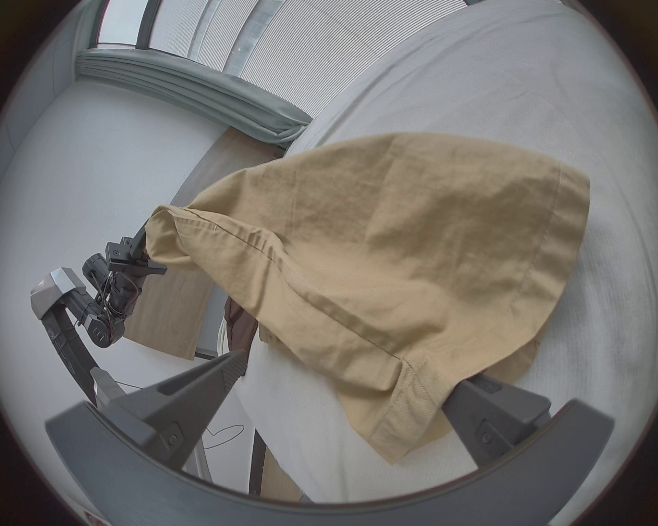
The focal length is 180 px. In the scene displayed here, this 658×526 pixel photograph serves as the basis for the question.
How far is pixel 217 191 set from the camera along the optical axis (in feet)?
0.655

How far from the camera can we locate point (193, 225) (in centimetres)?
17.1

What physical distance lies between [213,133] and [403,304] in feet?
4.872

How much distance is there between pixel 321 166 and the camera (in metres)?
0.130

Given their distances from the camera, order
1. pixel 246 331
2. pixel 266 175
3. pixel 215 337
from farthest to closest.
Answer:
pixel 215 337
pixel 246 331
pixel 266 175

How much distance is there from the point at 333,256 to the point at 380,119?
31.9 cm

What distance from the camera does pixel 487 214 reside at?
0.216 ft

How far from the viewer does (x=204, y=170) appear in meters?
0.848

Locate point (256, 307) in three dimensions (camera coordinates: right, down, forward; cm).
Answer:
(-7.1, 4.4, 16.5)

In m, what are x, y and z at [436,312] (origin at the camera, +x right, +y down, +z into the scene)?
(0.061, 0.028, 0.089)

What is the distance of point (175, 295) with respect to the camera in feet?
2.195

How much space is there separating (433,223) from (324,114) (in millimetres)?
1023

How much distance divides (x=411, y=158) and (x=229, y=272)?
18.8 centimetres

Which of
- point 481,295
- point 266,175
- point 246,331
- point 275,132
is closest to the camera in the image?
point 481,295

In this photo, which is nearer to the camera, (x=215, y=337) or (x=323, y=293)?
(x=323, y=293)

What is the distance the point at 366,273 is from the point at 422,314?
0.045m

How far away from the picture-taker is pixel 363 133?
1.007 feet

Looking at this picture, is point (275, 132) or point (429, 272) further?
point (275, 132)

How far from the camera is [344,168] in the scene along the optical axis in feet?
0.394

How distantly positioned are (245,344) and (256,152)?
122.0 centimetres

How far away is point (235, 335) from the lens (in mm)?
448

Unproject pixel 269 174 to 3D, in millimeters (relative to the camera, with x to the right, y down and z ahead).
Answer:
(-62, -93, 170)
